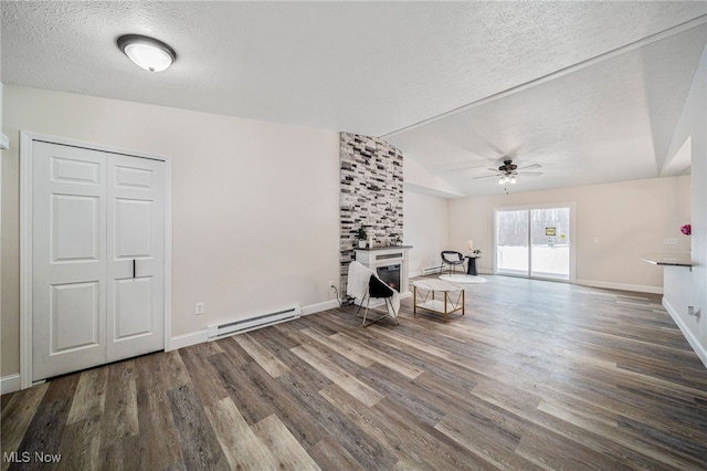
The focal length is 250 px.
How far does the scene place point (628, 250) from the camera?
5.62 m

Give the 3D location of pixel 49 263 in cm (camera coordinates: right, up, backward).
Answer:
(-278, -26, -229)

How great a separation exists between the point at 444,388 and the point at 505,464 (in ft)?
2.34

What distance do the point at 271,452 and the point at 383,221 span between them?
4.12 metres

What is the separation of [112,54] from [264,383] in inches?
117

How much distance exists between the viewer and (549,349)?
9.18ft

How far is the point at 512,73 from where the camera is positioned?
2.59m

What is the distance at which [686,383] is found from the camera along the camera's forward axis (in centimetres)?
215

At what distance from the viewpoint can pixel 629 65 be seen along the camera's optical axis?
8.76 feet

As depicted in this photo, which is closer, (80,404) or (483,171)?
(80,404)

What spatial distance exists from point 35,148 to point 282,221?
7.81ft

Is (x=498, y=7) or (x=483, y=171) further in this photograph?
(x=483, y=171)

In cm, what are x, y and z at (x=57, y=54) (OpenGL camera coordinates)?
(-228, 140, -194)

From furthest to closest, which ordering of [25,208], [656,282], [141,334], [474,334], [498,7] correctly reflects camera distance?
[656,282] > [474,334] > [141,334] > [25,208] > [498,7]

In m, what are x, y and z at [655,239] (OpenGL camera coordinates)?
(6.42, -0.08, -5.33)

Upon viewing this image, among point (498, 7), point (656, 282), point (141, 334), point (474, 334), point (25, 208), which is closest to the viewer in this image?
point (498, 7)

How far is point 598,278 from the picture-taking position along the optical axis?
5.98 m

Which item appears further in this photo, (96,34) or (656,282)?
(656,282)

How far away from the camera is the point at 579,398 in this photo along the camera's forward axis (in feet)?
6.52

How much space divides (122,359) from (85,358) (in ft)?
0.91

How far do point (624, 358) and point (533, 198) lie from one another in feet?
17.7

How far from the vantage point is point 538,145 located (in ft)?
14.9

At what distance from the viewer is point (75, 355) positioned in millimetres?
2400
